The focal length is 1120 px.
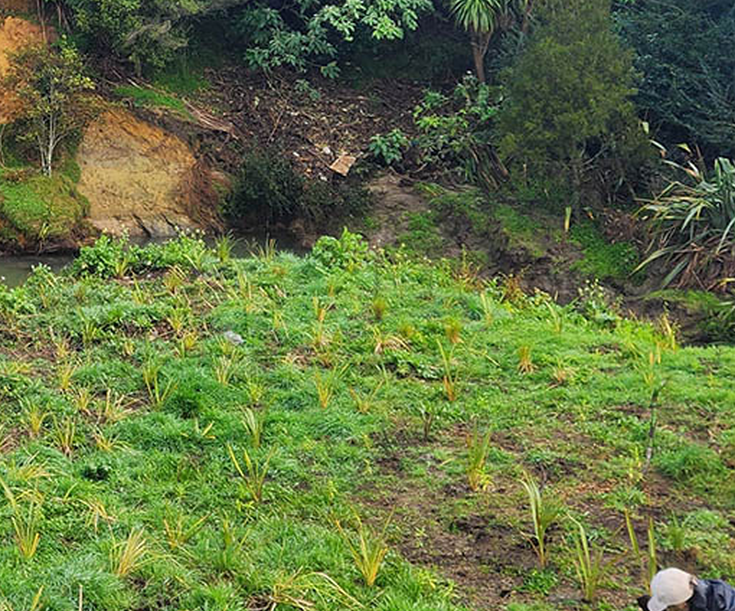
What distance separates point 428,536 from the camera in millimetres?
7258

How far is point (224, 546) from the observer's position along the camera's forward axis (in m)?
6.81

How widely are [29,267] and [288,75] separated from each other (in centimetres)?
657

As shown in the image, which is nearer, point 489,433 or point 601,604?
point 601,604

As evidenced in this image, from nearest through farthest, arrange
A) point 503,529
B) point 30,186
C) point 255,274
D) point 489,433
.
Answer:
point 503,529, point 489,433, point 255,274, point 30,186

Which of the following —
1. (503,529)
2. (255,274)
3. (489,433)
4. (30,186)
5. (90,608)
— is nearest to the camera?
(90,608)

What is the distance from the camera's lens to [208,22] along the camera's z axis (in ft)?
69.2

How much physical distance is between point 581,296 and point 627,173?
315 centimetres

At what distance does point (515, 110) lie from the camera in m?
16.6

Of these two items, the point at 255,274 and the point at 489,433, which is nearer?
the point at 489,433

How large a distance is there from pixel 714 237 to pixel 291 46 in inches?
342

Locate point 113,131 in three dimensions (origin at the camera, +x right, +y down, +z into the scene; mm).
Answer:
(-4379, -2973, 18962)

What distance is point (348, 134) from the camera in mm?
19604

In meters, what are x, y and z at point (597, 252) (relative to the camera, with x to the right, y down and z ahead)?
(3.27, -0.78, 16.28)

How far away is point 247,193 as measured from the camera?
1791 centimetres

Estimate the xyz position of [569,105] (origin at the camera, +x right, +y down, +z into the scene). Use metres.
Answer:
(2.92, -2.88, 16.12)

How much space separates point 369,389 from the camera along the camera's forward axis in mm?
9693

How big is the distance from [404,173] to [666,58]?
466 centimetres

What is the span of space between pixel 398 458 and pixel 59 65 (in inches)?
459

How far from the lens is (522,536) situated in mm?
7203

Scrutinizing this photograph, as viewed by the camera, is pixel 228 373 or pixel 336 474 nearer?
pixel 336 474

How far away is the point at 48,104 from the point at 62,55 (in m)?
0.93

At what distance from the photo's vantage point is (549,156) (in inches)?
655
